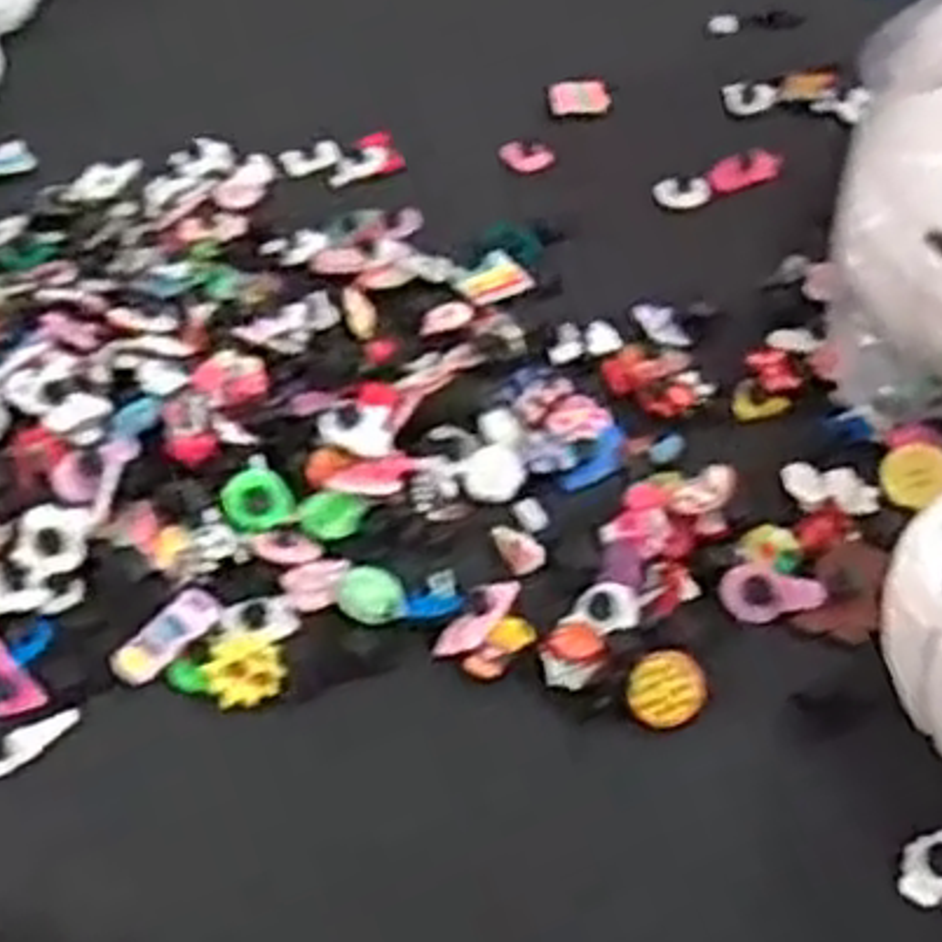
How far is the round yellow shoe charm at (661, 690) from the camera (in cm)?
50.2
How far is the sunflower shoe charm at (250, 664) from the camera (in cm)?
51.8
